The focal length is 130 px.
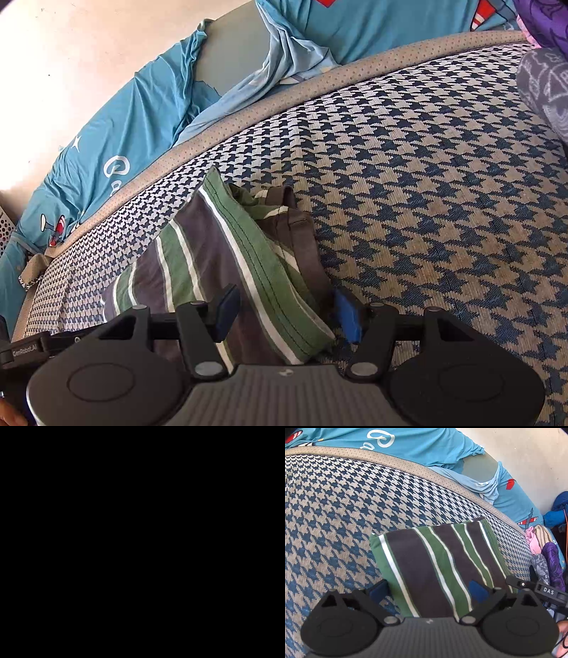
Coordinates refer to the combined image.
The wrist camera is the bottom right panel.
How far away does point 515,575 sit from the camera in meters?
0.33

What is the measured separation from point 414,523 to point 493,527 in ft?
0.91

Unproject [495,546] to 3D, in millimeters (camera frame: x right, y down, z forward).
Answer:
(144, -9, 262)

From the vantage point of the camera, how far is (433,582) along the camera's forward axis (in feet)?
0.51

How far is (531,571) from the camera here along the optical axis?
39.2 cm

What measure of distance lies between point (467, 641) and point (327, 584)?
0.14 metres

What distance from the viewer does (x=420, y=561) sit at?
158mm

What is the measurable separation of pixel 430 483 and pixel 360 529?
227 millimetres

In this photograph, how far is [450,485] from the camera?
34.2 cm

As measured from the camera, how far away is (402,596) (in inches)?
5.49

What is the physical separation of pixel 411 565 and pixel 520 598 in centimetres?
11.9

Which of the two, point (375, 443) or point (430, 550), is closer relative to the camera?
point (430, 550)

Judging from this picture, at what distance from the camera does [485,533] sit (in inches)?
10.26

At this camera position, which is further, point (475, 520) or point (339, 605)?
point (475, 520)

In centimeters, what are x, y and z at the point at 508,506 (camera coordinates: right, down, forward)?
(34.4, -19.1, 47.8)

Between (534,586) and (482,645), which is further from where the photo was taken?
(534,586)

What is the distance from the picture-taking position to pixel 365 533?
16.5 cm

